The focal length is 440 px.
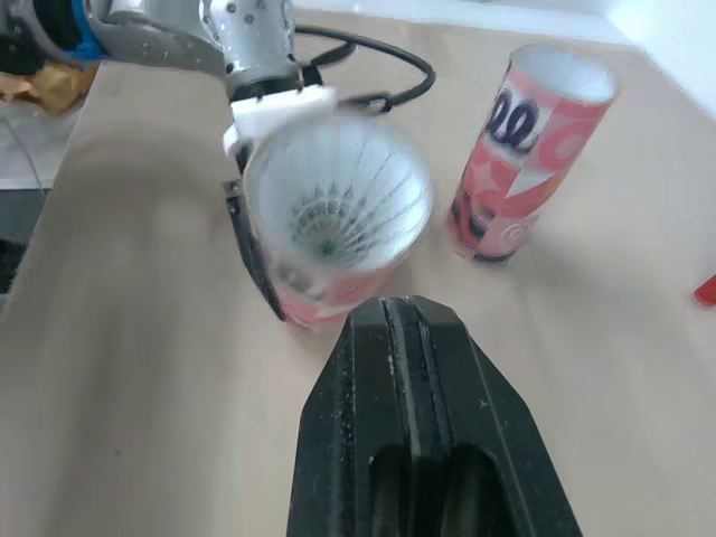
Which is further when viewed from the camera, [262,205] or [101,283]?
[101,283]

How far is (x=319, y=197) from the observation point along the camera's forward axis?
7.96 inches

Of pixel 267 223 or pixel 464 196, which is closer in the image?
pixel 267 223

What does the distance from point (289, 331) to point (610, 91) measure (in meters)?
0.251

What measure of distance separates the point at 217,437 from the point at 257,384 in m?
0.037

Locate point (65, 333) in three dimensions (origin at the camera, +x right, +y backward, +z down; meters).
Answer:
(-0.177, -0.262, 0.039)

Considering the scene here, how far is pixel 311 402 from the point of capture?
66mm

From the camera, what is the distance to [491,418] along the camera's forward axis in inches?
2.38

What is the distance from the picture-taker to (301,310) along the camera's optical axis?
225 millimetres

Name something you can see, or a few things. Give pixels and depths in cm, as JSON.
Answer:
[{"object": "shuttlecock", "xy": [336, 208], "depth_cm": 20.7}]

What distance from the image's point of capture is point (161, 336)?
0.270 m

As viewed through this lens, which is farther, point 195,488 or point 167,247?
point 167,247

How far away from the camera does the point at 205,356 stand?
266 millimetres

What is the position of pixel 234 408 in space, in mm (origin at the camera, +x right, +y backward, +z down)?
(-71, -250, 79)

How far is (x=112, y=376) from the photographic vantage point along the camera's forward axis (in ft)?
0.820

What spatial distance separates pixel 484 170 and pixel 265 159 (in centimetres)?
18.4

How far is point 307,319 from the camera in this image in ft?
0.769

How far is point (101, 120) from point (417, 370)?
0.426 meters
